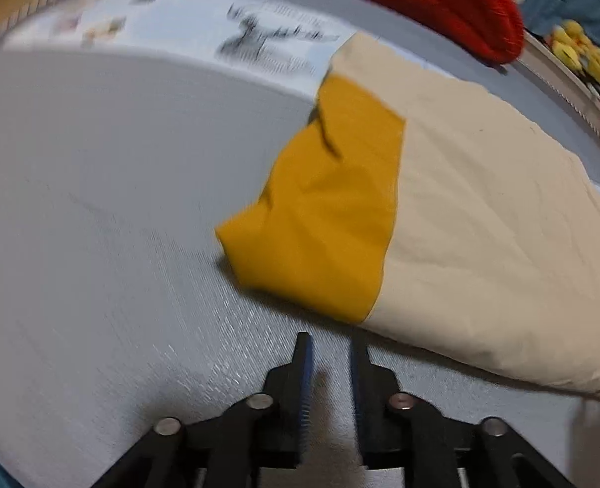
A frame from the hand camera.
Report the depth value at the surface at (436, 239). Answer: 19.3 cm
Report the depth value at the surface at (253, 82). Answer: 27.8 cm
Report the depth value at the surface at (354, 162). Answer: 20.1 cm
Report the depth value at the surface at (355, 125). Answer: 22.5 cm
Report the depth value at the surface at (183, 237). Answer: 18.2 cm
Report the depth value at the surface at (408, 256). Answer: 18.2 cm
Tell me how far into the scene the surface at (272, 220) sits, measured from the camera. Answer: 16.1 cm
